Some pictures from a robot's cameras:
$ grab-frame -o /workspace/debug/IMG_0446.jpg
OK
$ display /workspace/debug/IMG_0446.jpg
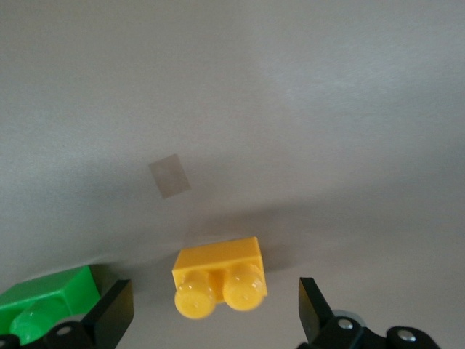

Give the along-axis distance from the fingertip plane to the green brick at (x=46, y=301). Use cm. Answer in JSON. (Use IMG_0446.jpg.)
{"result_cm": 2.6}

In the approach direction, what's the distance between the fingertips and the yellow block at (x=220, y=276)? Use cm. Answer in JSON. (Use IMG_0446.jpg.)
{"result_cm": 3.2}

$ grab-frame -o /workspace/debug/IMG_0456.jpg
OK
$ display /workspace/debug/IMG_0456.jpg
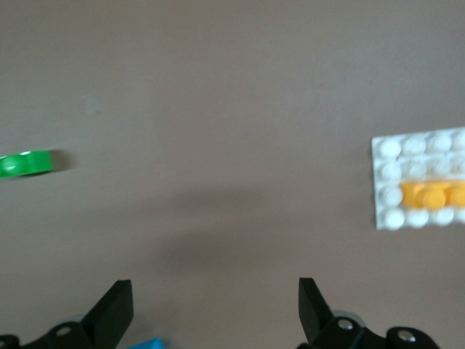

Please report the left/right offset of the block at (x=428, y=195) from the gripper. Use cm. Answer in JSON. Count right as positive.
{"right_cm": 25.4}

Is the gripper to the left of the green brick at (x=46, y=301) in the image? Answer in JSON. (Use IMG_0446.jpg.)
{"result": false}

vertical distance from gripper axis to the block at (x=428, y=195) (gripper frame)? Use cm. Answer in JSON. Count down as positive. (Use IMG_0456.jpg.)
{"down_cm": -2.3}

